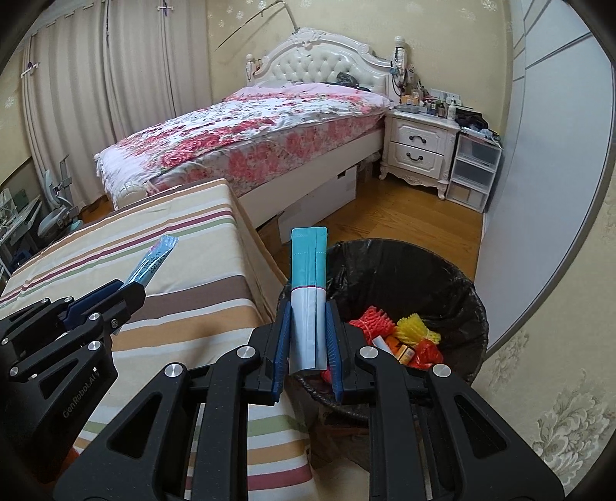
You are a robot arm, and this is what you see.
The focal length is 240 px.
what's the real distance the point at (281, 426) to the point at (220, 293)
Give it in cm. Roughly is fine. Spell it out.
Thirteen centimetres
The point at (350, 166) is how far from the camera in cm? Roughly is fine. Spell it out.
One hundred thirty-six centimetres
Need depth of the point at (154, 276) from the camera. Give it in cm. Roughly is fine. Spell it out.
Twenty-three centimetres
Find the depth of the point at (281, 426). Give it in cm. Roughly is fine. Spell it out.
Twelve centimetres
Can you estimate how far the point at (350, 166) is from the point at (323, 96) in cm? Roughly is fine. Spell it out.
Fifty-five centimetres
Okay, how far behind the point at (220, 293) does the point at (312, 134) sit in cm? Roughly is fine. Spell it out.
Seventy-six centimetres
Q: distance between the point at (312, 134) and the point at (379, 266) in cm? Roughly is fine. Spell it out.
Eighty-two centimetres
